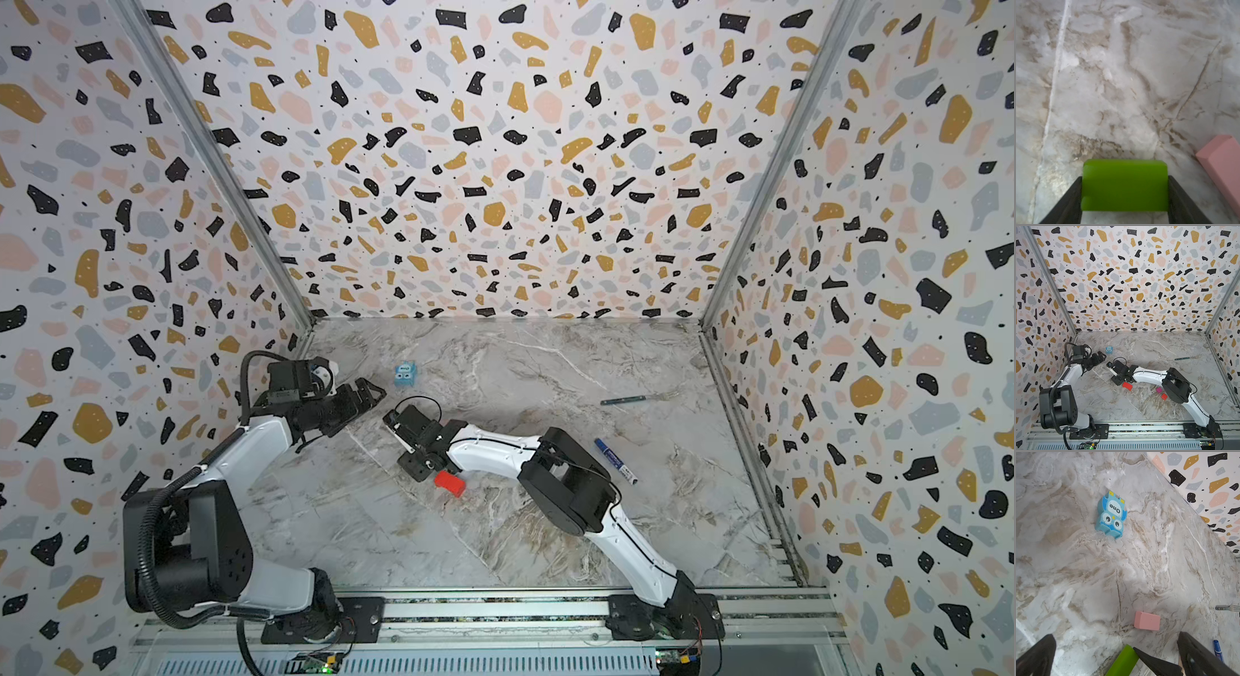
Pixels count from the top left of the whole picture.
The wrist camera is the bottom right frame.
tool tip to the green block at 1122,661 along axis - 6.4cm
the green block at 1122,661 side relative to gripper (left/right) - right
